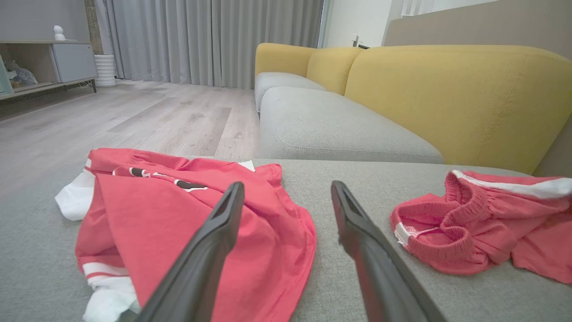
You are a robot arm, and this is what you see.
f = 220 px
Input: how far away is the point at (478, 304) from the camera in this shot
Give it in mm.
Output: 179 millimetres
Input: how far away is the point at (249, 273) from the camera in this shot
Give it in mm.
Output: 166 millimetres
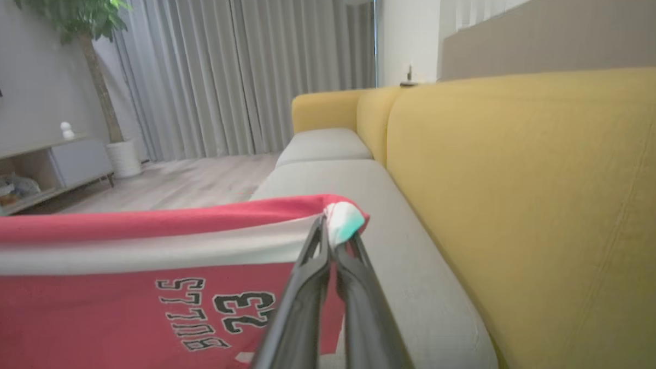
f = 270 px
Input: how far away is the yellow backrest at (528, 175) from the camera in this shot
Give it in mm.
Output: 373 millimetres
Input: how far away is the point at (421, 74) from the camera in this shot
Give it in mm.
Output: 1691 millimetres
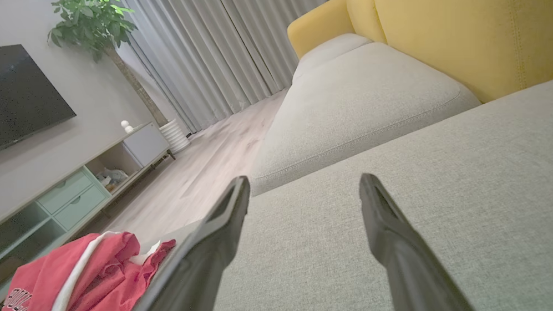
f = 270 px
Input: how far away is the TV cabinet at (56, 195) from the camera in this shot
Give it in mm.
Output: 1973 millimetres
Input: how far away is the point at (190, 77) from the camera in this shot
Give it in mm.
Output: 3868 millimetres
